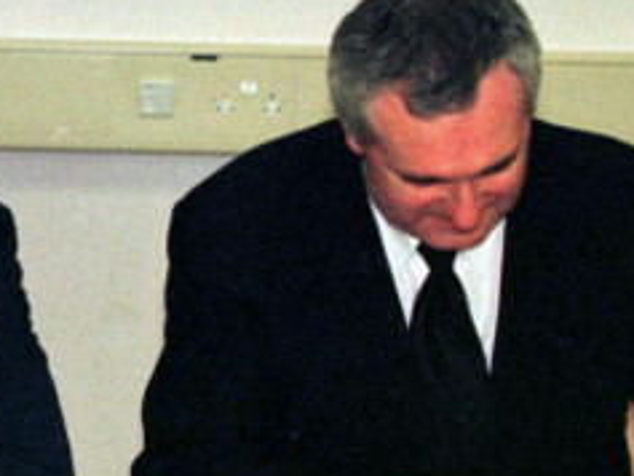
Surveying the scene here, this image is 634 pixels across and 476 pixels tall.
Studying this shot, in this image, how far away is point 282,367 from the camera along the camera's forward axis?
2650mm

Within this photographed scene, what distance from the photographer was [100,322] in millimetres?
3753

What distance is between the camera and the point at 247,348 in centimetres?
264

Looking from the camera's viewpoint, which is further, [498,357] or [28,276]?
[28,276]

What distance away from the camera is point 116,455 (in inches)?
150

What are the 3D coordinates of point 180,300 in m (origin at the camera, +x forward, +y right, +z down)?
(2.66, -0.19, 0.09)

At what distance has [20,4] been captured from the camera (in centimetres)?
358

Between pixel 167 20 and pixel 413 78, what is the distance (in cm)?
136

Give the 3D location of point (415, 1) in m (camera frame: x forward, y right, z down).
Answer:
(2.39, 0.12, -0.30)

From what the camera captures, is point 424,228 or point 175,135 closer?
point 424,228

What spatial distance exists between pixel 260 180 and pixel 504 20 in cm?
48

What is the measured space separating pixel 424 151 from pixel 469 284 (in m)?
0.38

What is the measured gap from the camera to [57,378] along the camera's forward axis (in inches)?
149

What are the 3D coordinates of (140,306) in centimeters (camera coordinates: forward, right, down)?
(376, -36, 14)

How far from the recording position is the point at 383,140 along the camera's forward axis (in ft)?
7.84

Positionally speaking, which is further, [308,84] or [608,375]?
[308,84]

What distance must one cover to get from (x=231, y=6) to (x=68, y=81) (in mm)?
346

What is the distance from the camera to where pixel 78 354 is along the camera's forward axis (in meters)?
3.76

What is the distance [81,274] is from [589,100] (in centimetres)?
105

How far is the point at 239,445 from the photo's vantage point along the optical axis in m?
2.58

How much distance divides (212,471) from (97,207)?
50.8 inches
